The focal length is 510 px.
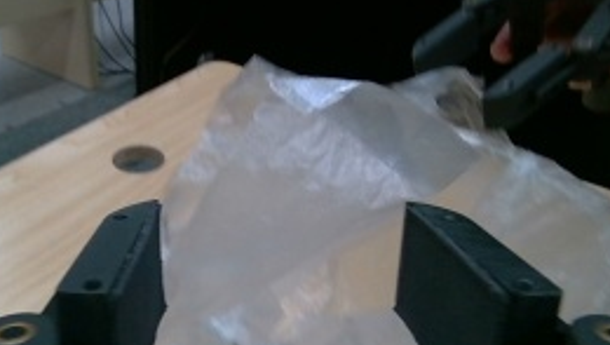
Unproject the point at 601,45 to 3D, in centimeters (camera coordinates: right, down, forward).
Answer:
(12.6, -5.4, 24.1)

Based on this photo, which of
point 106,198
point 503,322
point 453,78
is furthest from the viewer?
point 106,198

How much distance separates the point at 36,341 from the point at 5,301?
304 mm

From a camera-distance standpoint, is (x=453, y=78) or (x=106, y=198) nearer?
(x=453, y=78)

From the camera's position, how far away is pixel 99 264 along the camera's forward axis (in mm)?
76

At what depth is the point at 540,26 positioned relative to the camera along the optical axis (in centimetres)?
30.0

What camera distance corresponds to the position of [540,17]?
0.30 meters

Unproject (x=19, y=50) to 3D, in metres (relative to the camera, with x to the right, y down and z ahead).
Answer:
(-1.214, -0.525, 2.069)

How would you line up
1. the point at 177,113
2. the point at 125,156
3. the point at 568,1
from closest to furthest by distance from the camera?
1. the point at 568,1
2. the point at 125,156
3. the point at 177,113

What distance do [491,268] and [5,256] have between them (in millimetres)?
363

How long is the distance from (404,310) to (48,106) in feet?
6.45

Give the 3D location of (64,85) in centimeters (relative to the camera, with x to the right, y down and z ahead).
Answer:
(-95.6, -34.8, 194.7)

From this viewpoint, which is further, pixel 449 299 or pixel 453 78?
pixel 453 78

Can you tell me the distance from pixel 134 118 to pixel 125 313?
0.49 meters

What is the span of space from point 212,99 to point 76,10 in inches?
59.15

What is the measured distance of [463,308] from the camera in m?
0.08

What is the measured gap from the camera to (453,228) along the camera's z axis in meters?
0.09

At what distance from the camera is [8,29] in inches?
79.64

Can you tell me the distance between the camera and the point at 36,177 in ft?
1.39

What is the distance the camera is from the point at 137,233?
0.09 metres

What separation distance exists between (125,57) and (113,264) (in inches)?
88.47

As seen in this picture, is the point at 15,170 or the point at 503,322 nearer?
the point at 503,322

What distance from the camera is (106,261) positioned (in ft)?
0.25
